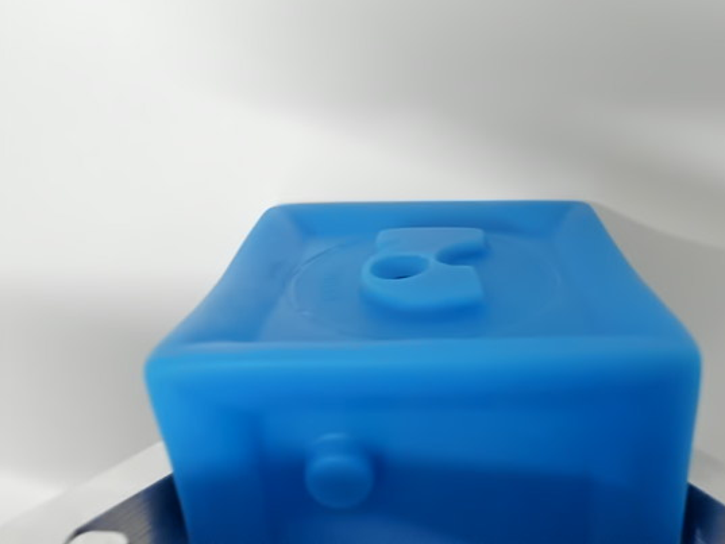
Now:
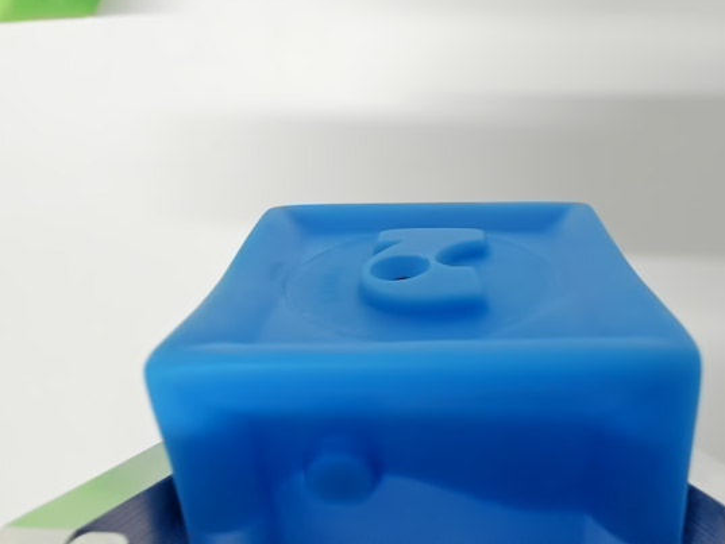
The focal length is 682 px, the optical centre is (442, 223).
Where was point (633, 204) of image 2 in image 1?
[522, 101]
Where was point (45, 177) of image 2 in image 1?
out of view
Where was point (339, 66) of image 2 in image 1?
out of view
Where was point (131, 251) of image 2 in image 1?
out of view
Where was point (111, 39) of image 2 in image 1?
out of view
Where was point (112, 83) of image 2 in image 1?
out of view
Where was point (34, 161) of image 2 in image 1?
out of view
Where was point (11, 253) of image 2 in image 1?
out of view
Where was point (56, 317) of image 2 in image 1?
out of view
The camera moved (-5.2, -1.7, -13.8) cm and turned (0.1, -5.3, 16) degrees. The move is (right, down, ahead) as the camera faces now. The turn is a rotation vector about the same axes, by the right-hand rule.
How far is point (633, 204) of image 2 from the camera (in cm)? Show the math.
In image 1: (522, 101)
Lens distortion: small
Corrected for the turn = (522, 101) rotated by (-0.1, 5.3, -16) degrees = (549, 74)
Parallax in y = 74 - 204 = -130 px
Pixels from centre = 74 - 223 = -149 px
Depth = (focal length · move down - pixels from centre · move ahead) / parallax = (682 · (-1.7) - (-149) · (-13.8)) / (-130) = (-1159.4 - 2056.2) / (-130) = -3215.6 / (-130) = 24.7 cm
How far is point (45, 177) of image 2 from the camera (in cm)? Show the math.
In image 1: out of view, so can't triangulate
Depth by eye ≈ 24.3 cm
